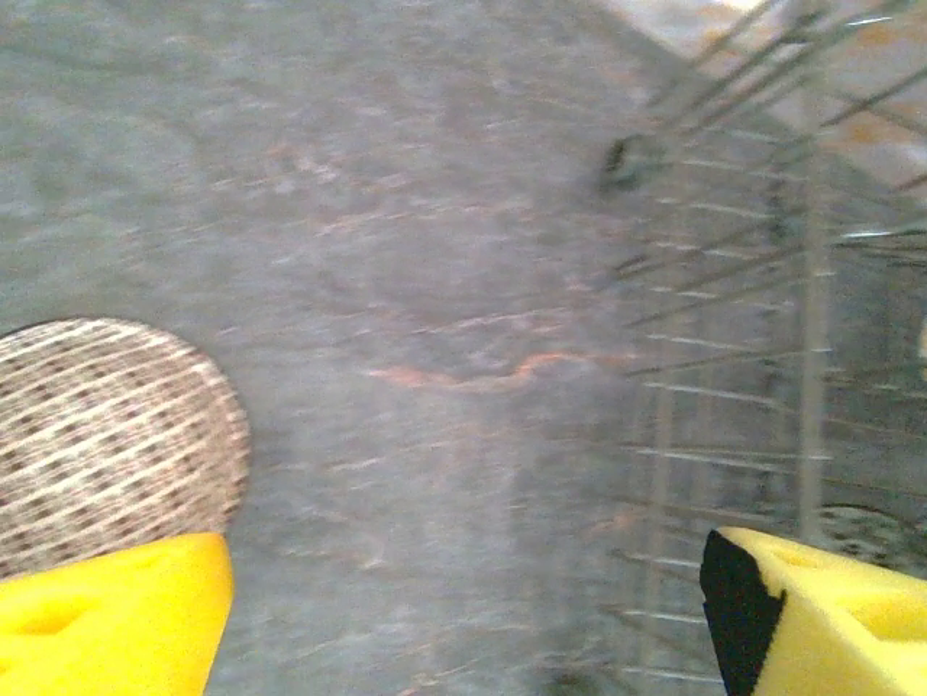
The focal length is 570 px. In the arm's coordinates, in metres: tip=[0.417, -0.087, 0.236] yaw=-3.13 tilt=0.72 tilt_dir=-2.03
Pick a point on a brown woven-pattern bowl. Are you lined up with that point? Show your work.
Brown woven-pattern bowl: at (110, 435)
Where the gripper would land, going straight down: (312, 488)
Error right in the image: about -0.098 m
Error up in the image: about 0.027 m
Image right, in the arm's axes = (cos(yaw), sin(yaw)) = (cos(-3.13), sin(-3.13)) = (-1.000, -0.012)
Image up, in the arm's axes = (-sin(yaw), cos(yaw)) = (0.012, -1.000)
Move = error right * image right + error up * image up = -0.098 * (-1.000, -0.012) + 0.027 * (0.012, -1.000) = (0.098, -0.026) m
Goal = tip + move = (0.417, -0.087) + (0.098, -0.026) = (0.515, -0.113) m
Length of the move = sqrt(0.098^2 + (-0.026)^2) = 0.101 m
Lined up (within 0.02 m)? 0.101 >= 0.02, so no
